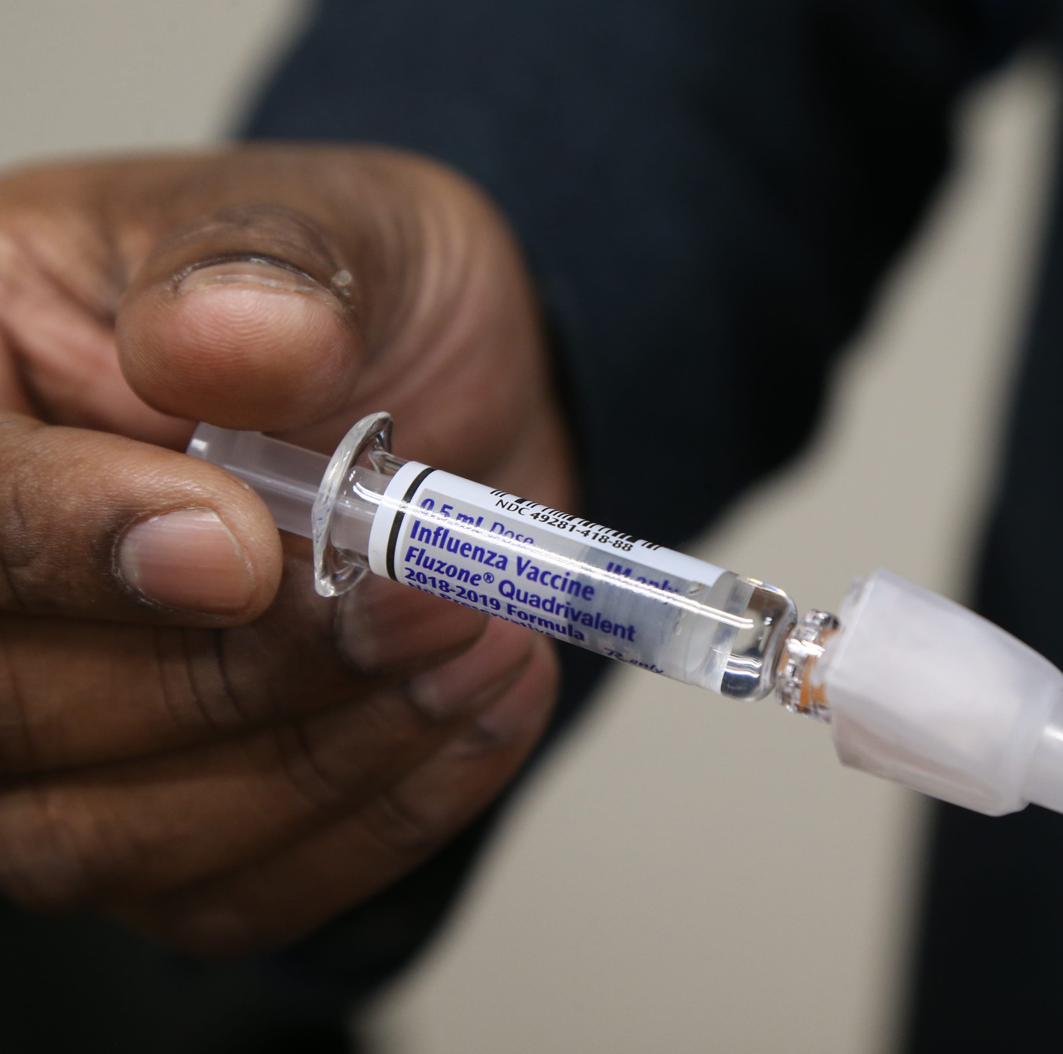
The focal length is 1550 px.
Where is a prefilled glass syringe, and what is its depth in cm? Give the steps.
Location: (512, 557)
Opposite edges: (194, 446), (810, 642)
Apparent size = √((810 - 194)² + (642 - 446)²) = 646 px
Real size ≈ 5.9 cm
Distance from the camera = focal length × real size / apparent size = 1550 × 5.9 / 646 = 14.2 cm
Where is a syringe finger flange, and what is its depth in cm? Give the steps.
Location: (336, 492)
Opposite edges: (321, 595), (370, 414)
Apparent size = √((370 - 321)² + (595 - 414)²) = 188 px
Real size ≈ 1.8 cm
Distance from the camera = focal length × real size / apparent size = 1550 × 1.8 / 188 = 14.8 cm
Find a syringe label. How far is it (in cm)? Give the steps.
Location: (541, 566)
Opposite edges: (378, 515), (717, 627)
Apparent size = √((717 - 378)² + (627 - 515)²) = 357 px
Real size ≈ 3.2 cm
Distance from the camera = focal length × real size / apparent size = 1550 × 3.2 / 357 = 13.9 cm
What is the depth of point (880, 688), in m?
0.13
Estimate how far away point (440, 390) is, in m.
0.19
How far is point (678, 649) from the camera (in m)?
0.14
